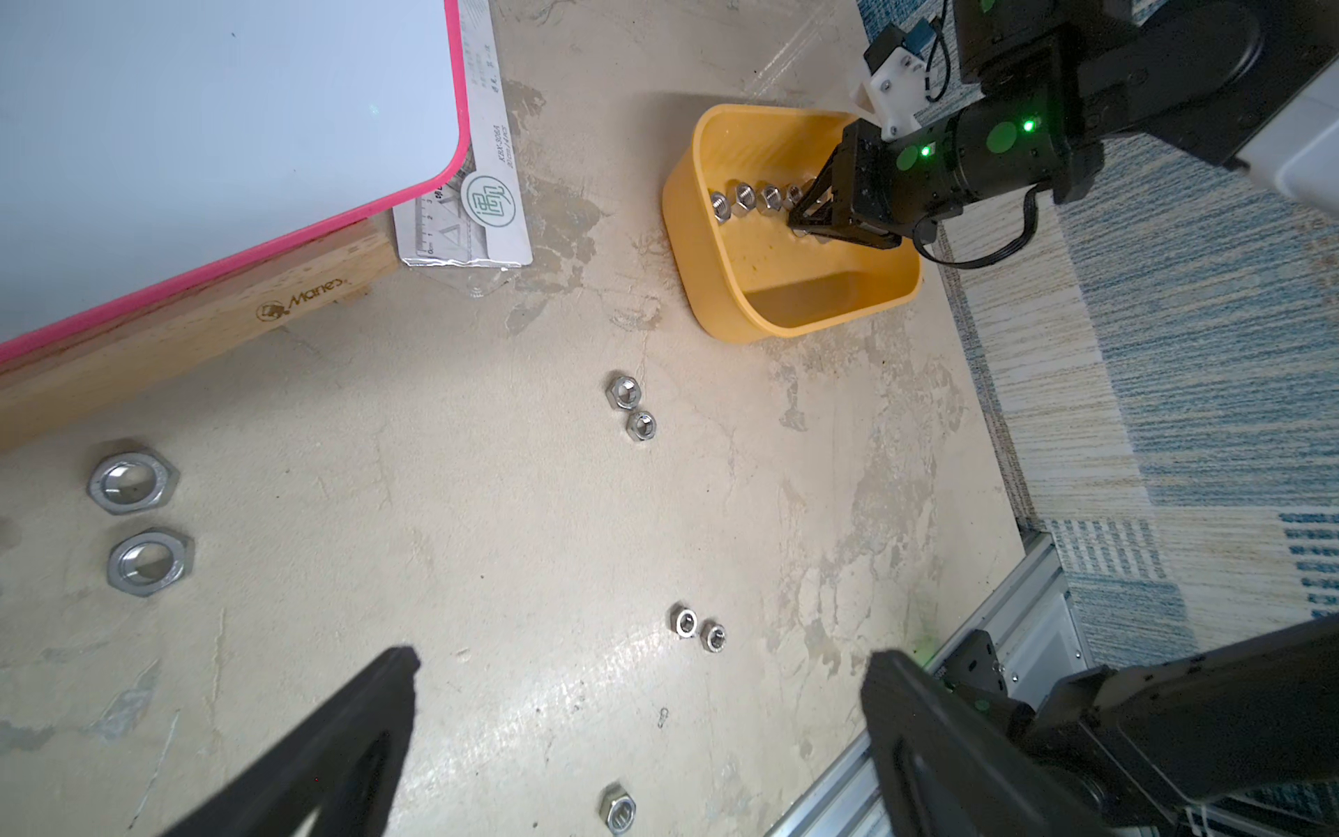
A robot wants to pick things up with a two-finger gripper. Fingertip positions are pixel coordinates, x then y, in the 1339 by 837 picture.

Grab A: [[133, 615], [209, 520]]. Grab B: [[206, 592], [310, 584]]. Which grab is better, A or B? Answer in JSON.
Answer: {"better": "A", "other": "misses"}

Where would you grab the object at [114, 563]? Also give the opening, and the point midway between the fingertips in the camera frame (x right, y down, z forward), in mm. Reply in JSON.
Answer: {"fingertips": [[67, 553], [232, 566]], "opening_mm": 53, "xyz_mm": [-212, 61, 199]}

